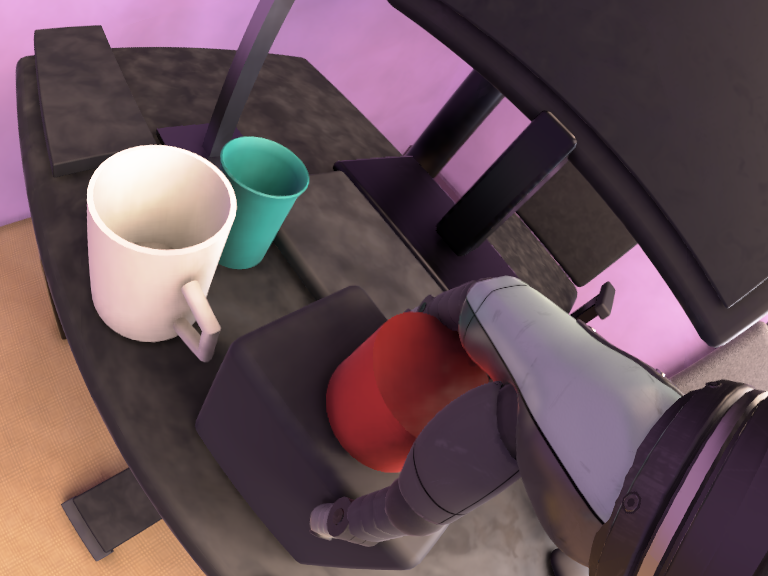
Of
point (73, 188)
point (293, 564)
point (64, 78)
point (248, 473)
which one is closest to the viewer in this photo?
point (248, 473)

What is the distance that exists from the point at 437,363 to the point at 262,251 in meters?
0.244

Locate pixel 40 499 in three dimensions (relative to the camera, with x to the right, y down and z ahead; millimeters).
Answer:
(-798, 491, 546)

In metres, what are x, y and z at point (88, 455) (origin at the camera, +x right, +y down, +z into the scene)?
(-0.718, 0.407, 0.684)

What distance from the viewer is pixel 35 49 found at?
307 millimetres

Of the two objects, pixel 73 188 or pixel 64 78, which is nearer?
pixel 73 188

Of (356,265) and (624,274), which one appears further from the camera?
(624,274)

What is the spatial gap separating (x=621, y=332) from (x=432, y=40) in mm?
1927

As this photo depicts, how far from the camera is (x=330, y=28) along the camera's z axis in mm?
1166

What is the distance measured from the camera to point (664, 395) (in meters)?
0.066

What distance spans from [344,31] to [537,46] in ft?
3.746

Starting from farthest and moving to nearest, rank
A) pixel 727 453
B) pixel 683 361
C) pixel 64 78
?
1. pixel 683 361
2. pixel 64 78
3. pixel 727 453

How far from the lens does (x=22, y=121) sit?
0.274 meters

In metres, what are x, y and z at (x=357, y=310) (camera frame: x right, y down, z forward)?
(-0.014, 0.012, 0.202)

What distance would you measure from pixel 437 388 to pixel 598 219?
1.389 meters

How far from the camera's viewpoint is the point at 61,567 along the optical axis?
48.5 cm

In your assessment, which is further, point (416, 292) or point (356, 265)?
point (416, 292)

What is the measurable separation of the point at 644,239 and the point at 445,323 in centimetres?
34.9

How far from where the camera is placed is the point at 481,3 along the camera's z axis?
376mm

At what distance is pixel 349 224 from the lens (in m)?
0.441

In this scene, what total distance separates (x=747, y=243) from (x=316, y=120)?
63.0cm

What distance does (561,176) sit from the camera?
129.4 cm

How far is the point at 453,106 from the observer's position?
66.1cm
